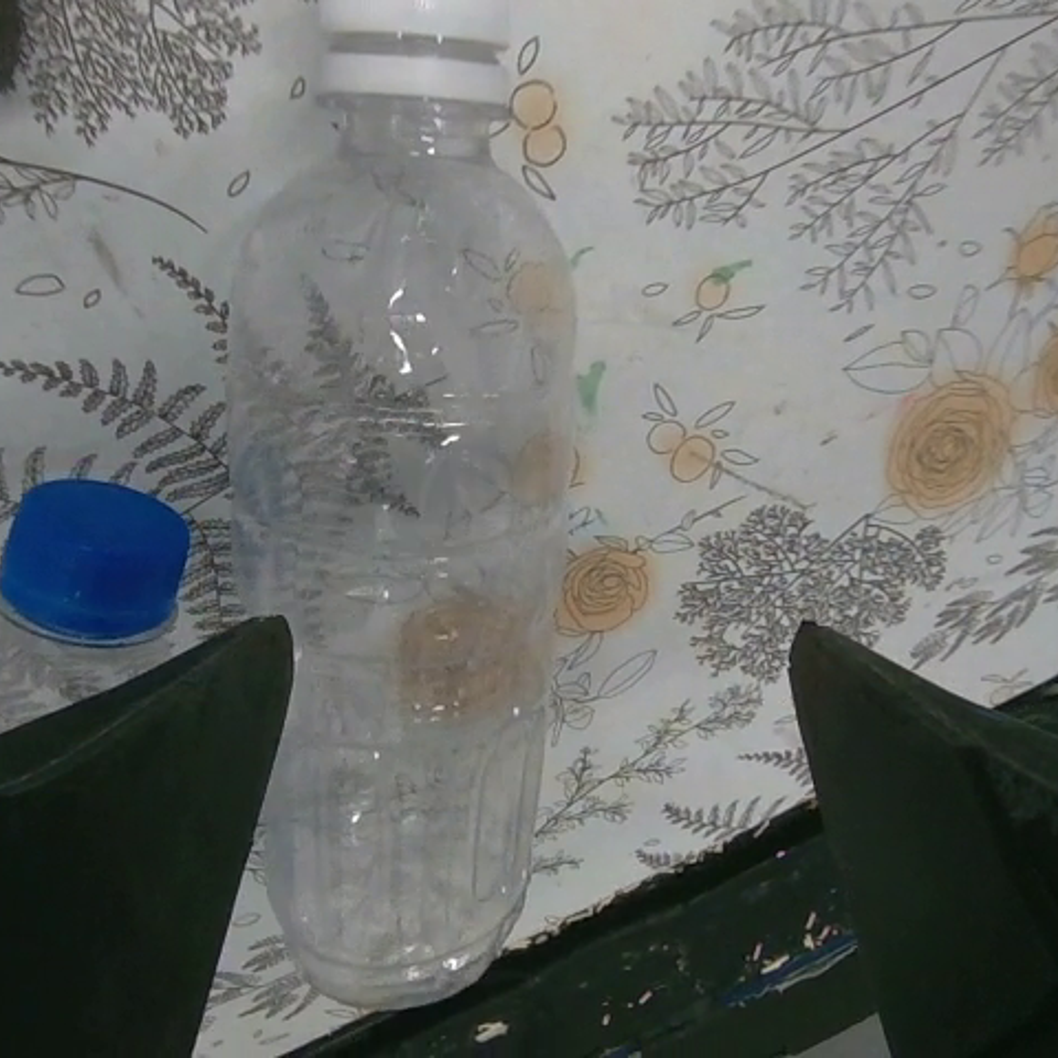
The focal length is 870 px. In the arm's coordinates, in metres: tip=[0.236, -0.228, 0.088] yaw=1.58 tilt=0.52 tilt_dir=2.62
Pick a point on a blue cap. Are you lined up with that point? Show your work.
Blue cap: pixel (98, 552)
Going straight down, the gripper lands at: (464, 495)
Offset right in the image ≈ -0.073 m
Offset up in the image ≈ 0.014 m (measured in the arm's xy plane; from this camera angle, the point appears below the landing spot)
Image right, in the arm's axes = (cos(yaw), sin(yaw)) = (cos(1.58), sin(1.58)) = (-0.009, 1.000)
Image up, in the arm's axes = (-sin(yaw), cos(yaw)) = (-1.000, -0.009)
Move = offset right × image right + offset up × image up = -0.073 × (-0.009, 1.000) + 0.014 × (-1.000, -0.009) = (-0.013, -0.073) m
New position = tip + move = (0.236, -0.228) + (-0.013, -0.073) = (0.223, -0.301) m
Distance to move = √((-0.013)² + (-0.073)²) = 0.074 m
Lined up (within 0.02 m)? 0.074 ≥ 0.02, so no
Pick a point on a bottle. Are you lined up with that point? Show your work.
Bottle: pixel (402, 408)
Going straight down, the gripper lands at: (464, 495)
Offset right in the image ≈ -0.014 m
Offset up in the image ≈ 0.023 m
Image right, in the arm's axes = (cos(yaw), sin(yaw)) = (cos(1.58), sin(1.58)) = (-0.009, 1.000)
Image up, in the arm's axes = (-sin(yaw), cos(yaw)) = (-1.000, -0.009)
Move = offset right × image right + offset up × image up = -0.014 × (-0.009, 1.000) + 0.023 × (-1.000, -0.009) = (-0.023, -0.014) m
New position = tip + move = (0.236, -0.228) + (-0.023, -0.014) = (0.213, -0.242) m
Distance to move = √((-0.023)² + (-0.014)²) = 0.027 m
Lined up (within 0.02 m)? 0.027 ≥ 0.02, so no
